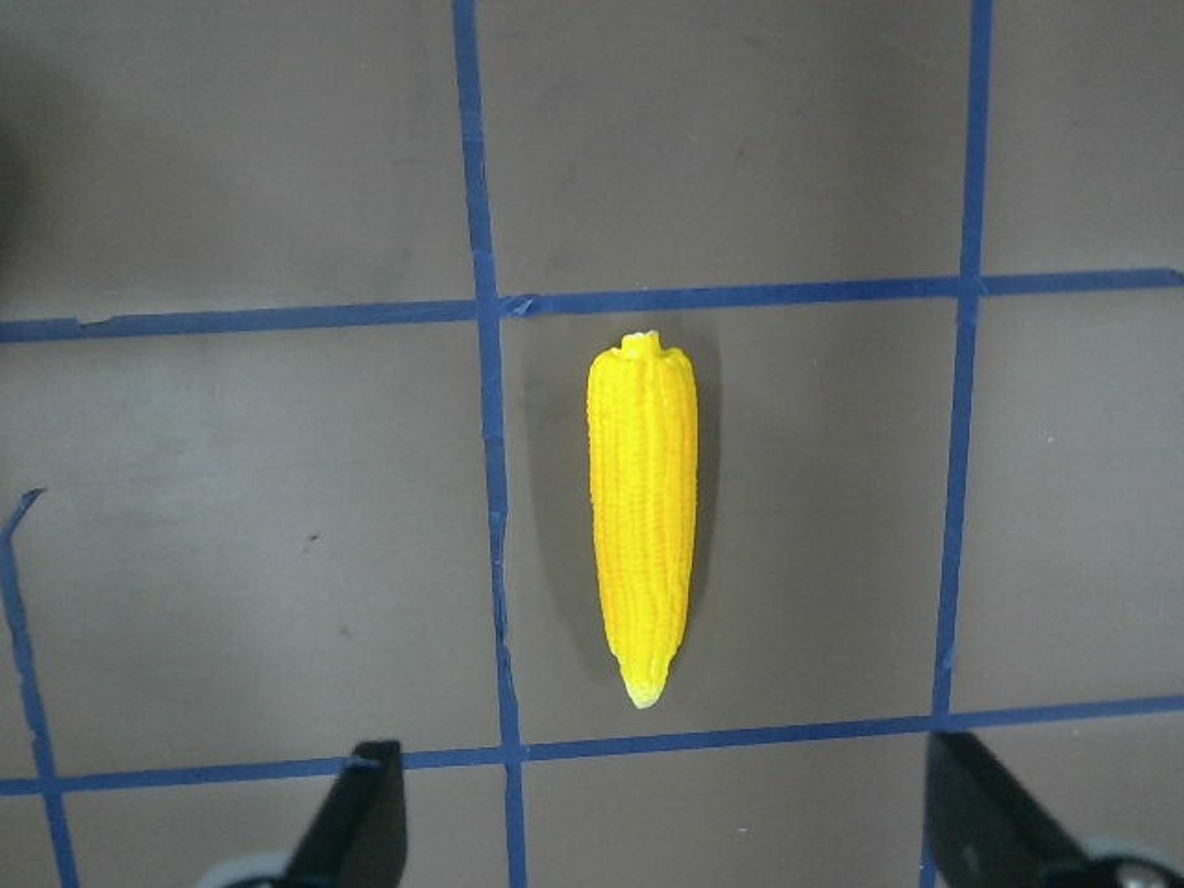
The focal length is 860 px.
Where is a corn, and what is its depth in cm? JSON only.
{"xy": [642, 415], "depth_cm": 37.9}
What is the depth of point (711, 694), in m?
0.465
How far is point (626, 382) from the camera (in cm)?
37.8
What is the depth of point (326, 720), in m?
0.453
